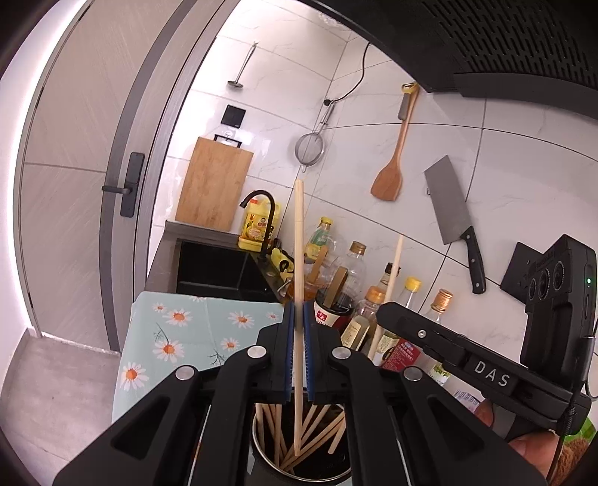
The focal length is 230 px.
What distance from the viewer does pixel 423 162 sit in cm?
47.2

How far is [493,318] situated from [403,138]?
19.04 inches

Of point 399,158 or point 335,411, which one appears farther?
point 399,158

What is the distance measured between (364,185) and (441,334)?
1.973ft

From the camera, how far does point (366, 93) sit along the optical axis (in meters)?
0.681

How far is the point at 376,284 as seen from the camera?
56.0 cm

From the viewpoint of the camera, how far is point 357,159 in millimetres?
692

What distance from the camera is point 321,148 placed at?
2.770ft

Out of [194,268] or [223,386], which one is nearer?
[223,386]

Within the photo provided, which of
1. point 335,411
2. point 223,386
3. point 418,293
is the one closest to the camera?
point 223,386

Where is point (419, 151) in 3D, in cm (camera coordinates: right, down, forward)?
(29.5, -24.5, 48.2)

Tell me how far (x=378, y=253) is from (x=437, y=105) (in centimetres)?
43.0

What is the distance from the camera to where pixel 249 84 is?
0.783m

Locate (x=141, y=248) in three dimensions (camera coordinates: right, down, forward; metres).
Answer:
(-0.724, -0.009, 0.867)

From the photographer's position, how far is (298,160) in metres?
1.017

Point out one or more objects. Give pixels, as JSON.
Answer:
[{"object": "black holder", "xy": [299, 467]}]

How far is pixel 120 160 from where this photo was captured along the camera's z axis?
0.691 m

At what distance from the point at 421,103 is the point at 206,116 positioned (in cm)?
78.8
